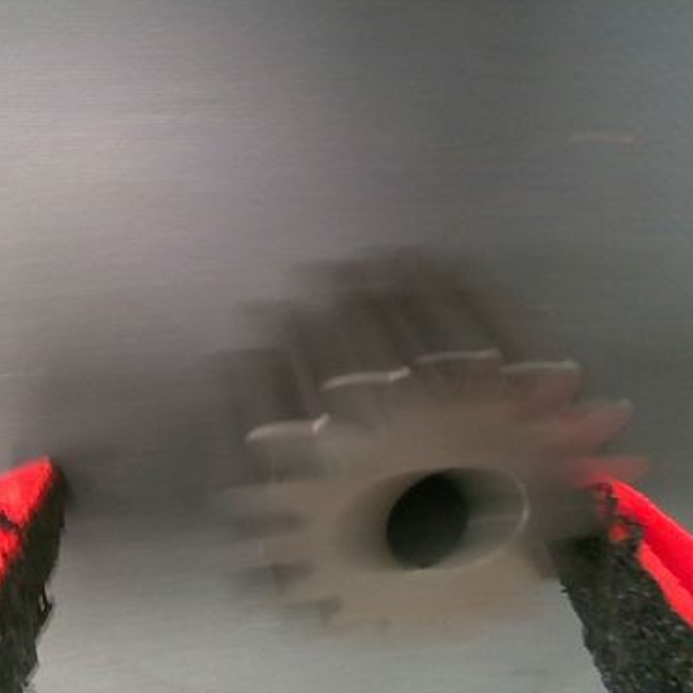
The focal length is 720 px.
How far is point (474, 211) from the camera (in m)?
0.085
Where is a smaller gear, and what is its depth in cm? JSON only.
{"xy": [429, 481], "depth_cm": 7.8}
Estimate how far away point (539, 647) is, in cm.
12.9
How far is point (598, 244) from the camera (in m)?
0.089
